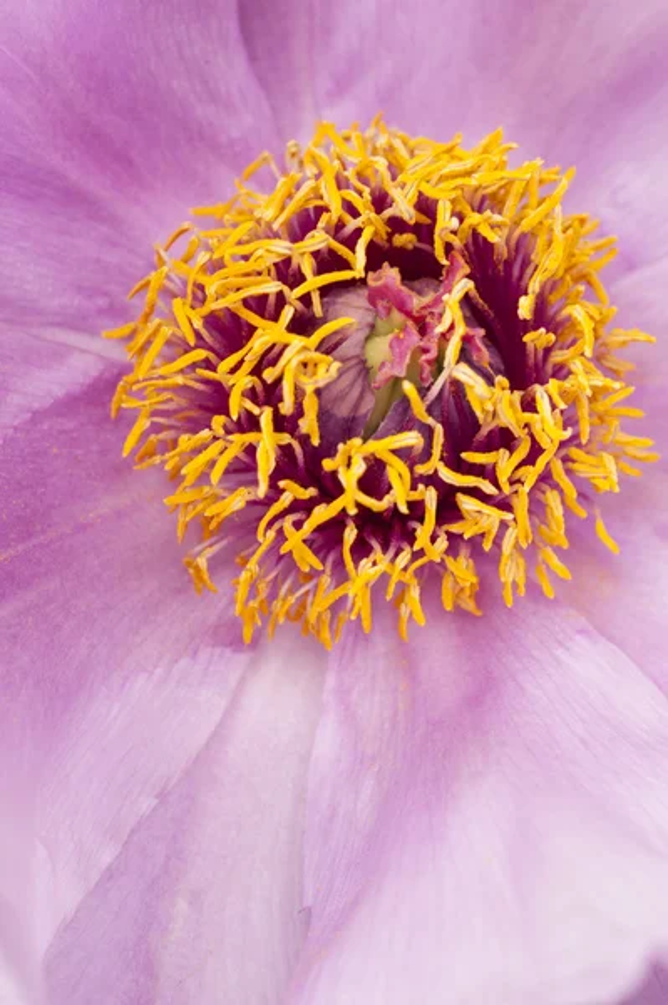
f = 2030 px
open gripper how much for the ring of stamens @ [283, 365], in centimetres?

Maybe 4.7 cm.

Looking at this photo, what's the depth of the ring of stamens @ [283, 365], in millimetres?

The camera is 184 mm from the ring of stamens @ [283, 365].

